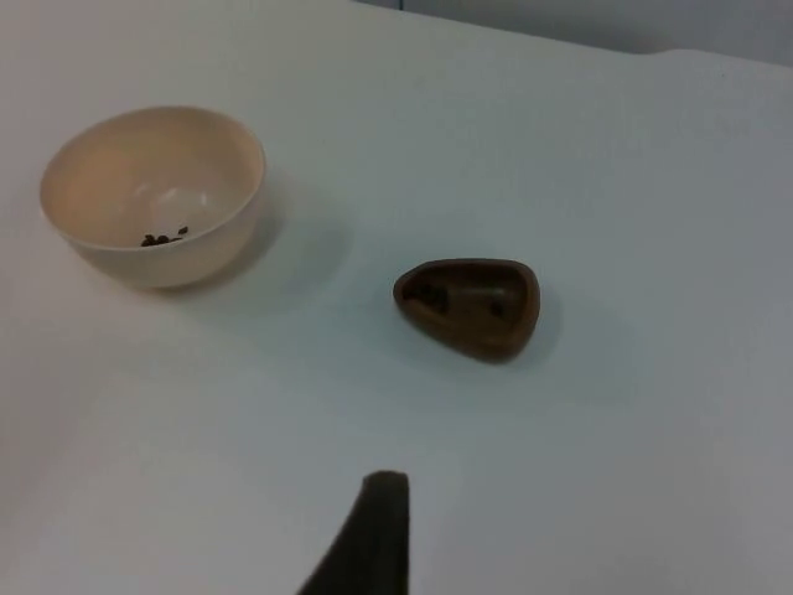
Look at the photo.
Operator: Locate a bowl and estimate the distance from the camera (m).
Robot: (x=153, y=193), 0.561 meters
